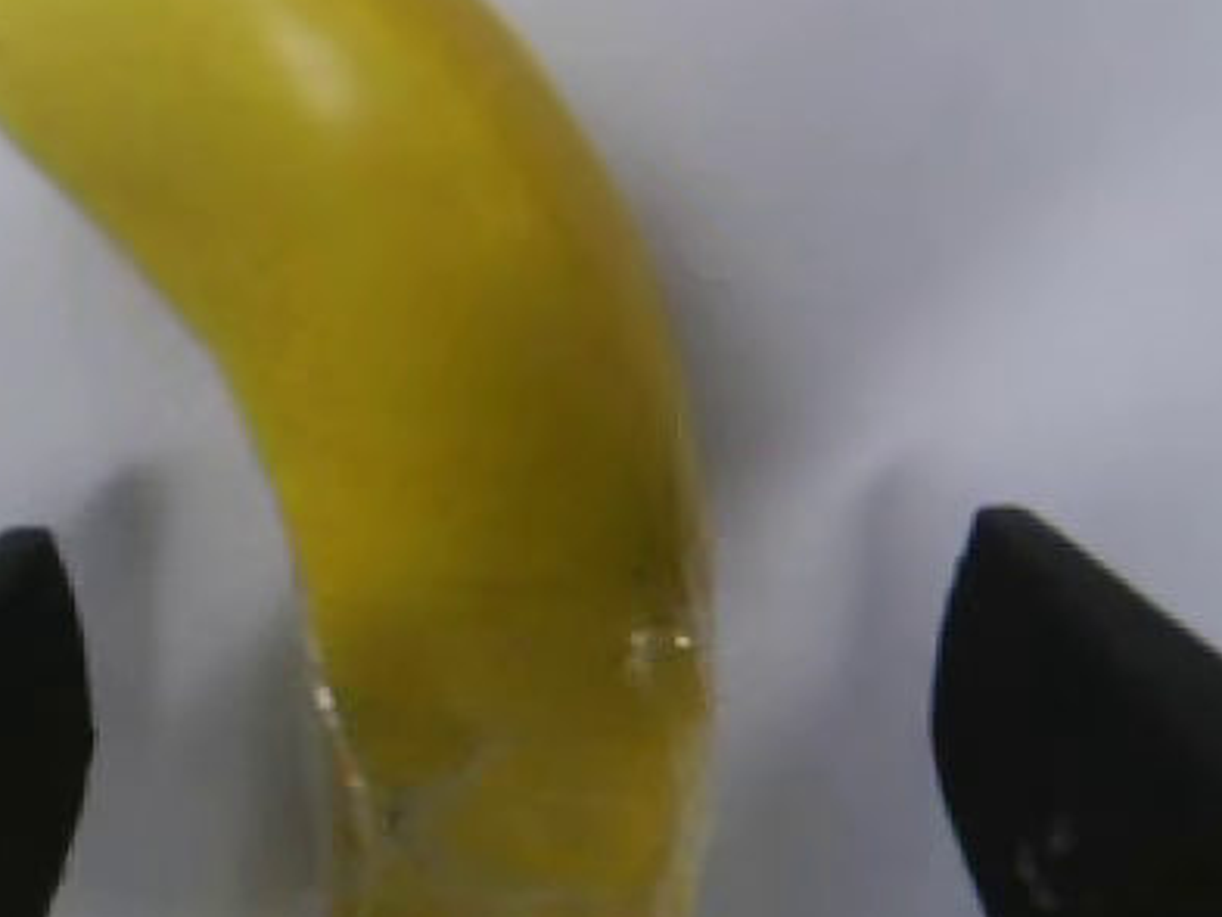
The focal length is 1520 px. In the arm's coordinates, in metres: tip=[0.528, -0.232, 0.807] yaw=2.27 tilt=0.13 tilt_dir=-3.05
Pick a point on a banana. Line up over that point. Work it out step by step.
Banana: at (380, 359)
Spot straight below the gripper: (523, 652)
Error right in the image: about -0.011 m
Error up in the image: about 0.026 m
Image right, in the arm's axes = (cos(yaw), sin(yaw)) = (cos(2.27), sin(2.27)) = (-0.644, 0.765)
Image up, in the arm's axes = (-sin(yaw), cos(yaw)) = (-0.765, -0.644)
Move = error right * image right + error up * image up = -0.011 * (-0.644, 0.765) + 0.026 * (-0.765, -0.644) = (-0.013, -0.025) m
Goal = tip + move = (0.528, -0.232) + (-0.013, -0.025) = (0.515, -0.257) m
Distance to move = sqrt((-0.013)^2 + (-0.025)^2) = 0.028 m
Lined up before the move (within 0.02 m)? 0.028 >= 0.02, so no
